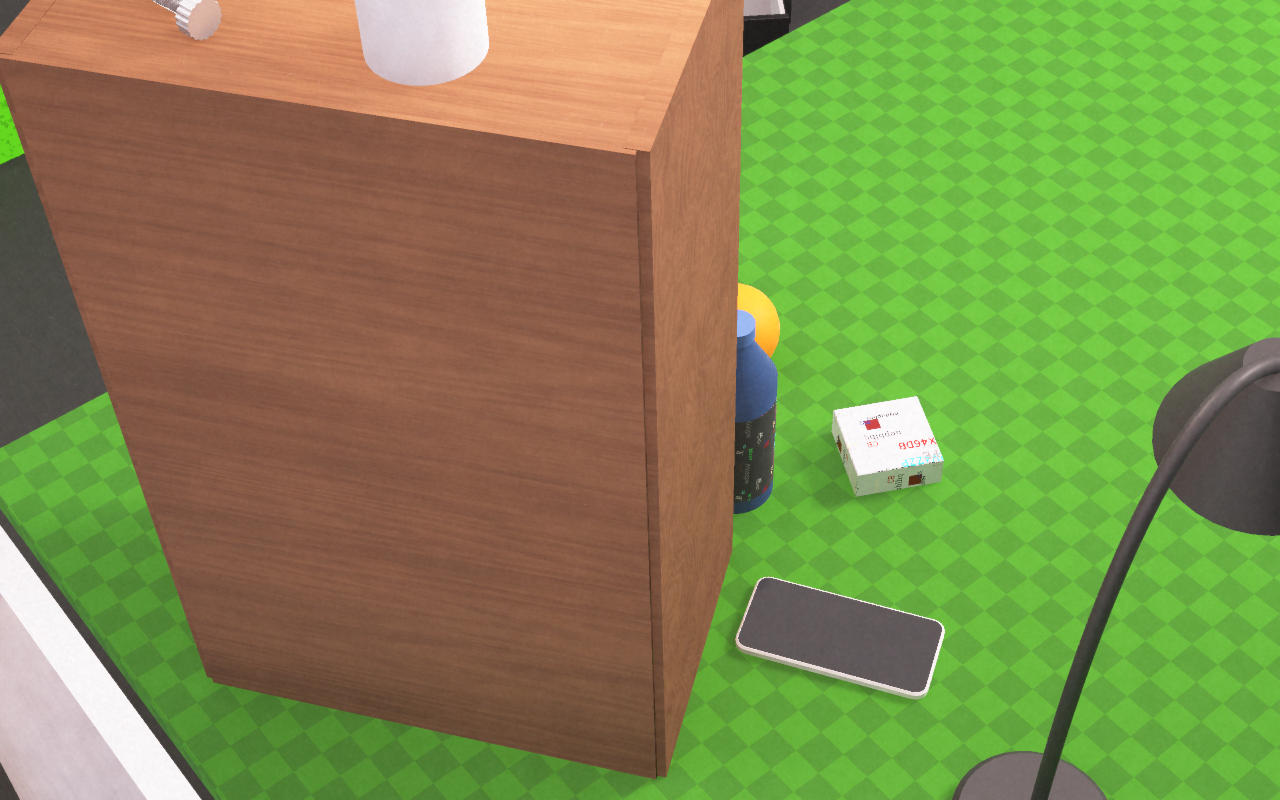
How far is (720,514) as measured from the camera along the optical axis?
140.8cm

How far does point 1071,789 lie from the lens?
1.336m

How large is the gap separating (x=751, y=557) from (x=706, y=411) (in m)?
0.286

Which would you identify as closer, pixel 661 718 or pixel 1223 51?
pixel 661 718

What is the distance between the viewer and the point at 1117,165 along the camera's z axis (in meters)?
1.829

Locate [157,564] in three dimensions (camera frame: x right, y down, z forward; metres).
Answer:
(-0.398, 0.136, 1.519)

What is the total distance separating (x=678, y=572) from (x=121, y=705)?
17.52 inches

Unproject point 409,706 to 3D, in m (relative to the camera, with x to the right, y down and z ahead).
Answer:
(-0.174, 0.231, 1.387)

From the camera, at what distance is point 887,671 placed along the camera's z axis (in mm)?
1420

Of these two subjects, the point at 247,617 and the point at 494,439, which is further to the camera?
the point at 247,617

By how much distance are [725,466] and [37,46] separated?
0.602 metres

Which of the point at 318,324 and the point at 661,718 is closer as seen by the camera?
the point at 318,324

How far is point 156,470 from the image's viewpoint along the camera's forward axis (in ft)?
4.086

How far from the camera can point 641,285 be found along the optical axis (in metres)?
1.000

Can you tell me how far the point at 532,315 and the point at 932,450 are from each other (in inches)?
23.63

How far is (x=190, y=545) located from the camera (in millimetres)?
1303

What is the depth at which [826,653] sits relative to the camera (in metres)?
1.433

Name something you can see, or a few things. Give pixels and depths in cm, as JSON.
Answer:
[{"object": "box", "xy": [887, 446], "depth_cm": 154.8}]
